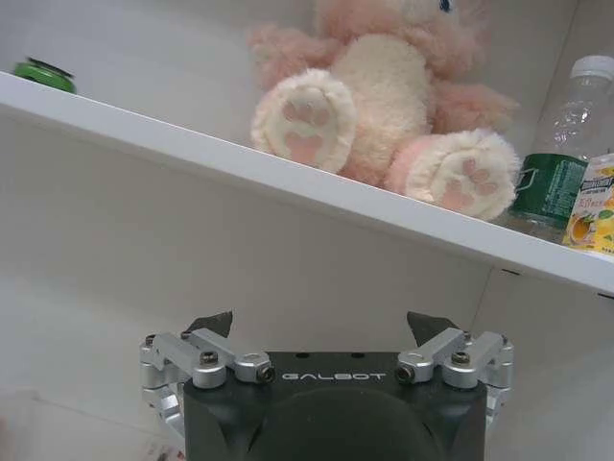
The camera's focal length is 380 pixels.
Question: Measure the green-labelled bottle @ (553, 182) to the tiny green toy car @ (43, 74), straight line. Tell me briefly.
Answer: Looks like 408 millimeters.

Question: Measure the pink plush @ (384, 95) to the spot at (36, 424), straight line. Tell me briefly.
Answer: Looks like 514 millimeters.

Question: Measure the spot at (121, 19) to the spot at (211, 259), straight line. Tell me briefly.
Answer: Looks like 309 millimeters.

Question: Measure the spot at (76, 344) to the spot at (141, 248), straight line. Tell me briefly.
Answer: Looks like 147 millimeters.

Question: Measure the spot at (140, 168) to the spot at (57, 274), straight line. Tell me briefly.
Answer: Looks like 168 millimeters.

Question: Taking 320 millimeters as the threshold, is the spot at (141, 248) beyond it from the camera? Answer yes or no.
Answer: Yes.

